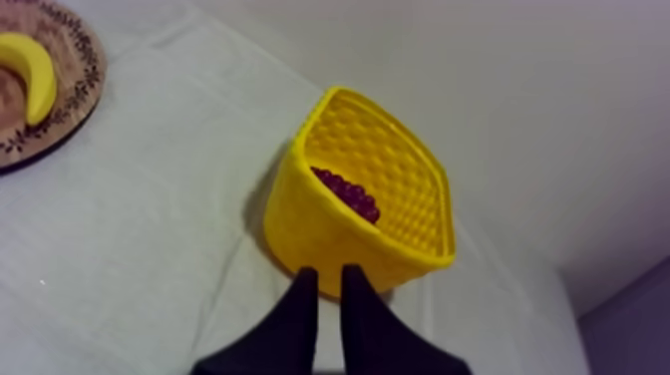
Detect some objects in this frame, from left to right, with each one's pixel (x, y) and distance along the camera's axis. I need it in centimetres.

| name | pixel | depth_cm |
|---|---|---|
| yellow banana | [51, 95] | 26.4 |
| round wooden plate | [80, 64] | 33.1 |
| yellow basket | [347, 134] | 47.6 |
| purple grape bunch | [355, 196] | 41.3 |

